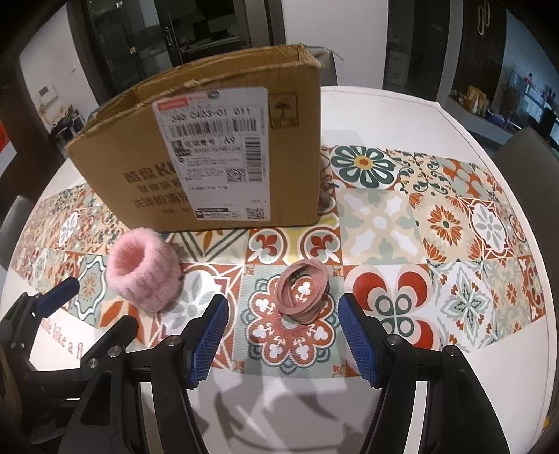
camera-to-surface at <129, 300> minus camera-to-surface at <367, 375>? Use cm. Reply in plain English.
7.9 cm more distance.

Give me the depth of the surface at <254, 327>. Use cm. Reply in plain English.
Approximately 16.7 cm.

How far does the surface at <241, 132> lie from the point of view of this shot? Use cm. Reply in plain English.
Looks like 12.2 cm.

